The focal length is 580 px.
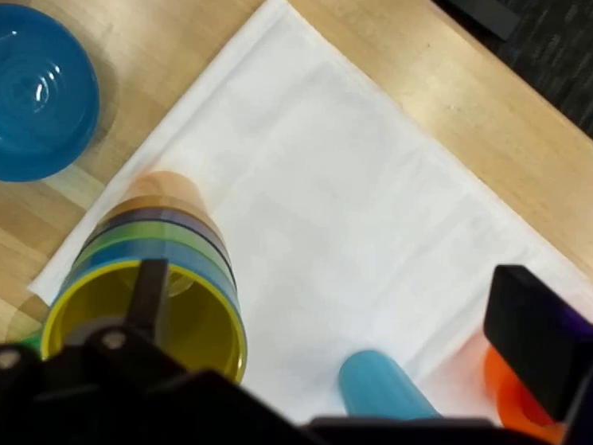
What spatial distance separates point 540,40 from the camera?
147.7 cm

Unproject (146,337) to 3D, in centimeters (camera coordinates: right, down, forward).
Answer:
(-3.1, 2.4, 11.6)

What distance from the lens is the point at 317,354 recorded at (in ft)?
1.715

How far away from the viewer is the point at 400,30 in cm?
46.1

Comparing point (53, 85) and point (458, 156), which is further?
point (458, 156)

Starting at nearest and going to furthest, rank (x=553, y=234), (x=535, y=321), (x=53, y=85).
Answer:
(x=535, y=321) < (x=53, y=85) < (x=553, y=234)

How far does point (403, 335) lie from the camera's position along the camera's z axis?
0.531 m

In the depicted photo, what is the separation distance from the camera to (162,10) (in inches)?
16.60

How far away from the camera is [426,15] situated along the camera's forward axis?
46.1 cm

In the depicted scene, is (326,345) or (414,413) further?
(326,345)

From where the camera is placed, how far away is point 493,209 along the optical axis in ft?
1.676

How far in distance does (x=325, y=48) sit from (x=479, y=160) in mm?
160

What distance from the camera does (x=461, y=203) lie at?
50.5cm

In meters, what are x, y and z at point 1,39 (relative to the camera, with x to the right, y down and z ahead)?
(-0.217, -0.136, 0.409)

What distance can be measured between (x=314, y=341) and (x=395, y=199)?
143mm

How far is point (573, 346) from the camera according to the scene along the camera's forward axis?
0.132 metres

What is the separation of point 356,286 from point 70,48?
299 millimetres

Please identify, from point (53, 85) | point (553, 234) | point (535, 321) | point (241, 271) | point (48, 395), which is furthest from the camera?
point (553, 234)

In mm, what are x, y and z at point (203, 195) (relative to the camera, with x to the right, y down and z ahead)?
(-75, -22, 465)

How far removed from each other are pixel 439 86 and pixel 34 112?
317mm

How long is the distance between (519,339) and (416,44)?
0.358 m

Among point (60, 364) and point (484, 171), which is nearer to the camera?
point (60, 364)

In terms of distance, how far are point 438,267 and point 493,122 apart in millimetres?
128
